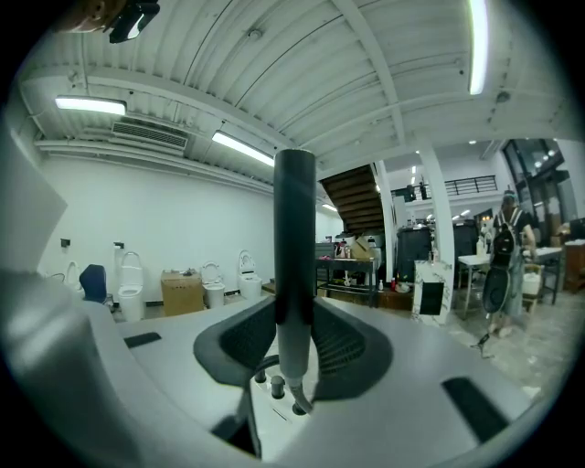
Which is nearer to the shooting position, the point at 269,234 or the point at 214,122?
the point at 214,122

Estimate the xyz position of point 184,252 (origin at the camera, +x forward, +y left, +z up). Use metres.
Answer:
(2.083, 2.016, -0.384)

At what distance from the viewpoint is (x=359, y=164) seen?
239.5 cm

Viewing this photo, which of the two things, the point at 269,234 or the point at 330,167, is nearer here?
the point at 330,167

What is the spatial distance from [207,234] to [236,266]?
35.81 inches

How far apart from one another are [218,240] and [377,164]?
354.2 centimetres

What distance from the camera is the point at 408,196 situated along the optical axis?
5.818 m

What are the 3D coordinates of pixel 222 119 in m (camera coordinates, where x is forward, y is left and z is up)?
(1.457, 1.008, 1.555)

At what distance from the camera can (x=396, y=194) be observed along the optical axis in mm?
6241

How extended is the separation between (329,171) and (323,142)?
68.8cm

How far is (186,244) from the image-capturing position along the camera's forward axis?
2137mm

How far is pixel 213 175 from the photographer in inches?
91.61

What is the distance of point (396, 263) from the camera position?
211.5cm

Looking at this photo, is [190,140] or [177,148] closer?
[177,148]

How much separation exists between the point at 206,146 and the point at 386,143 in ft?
10.410

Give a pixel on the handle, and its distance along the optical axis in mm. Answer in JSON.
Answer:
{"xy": [294, 238], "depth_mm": 92}

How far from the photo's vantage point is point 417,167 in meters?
5.027

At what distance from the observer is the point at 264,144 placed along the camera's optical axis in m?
2.139
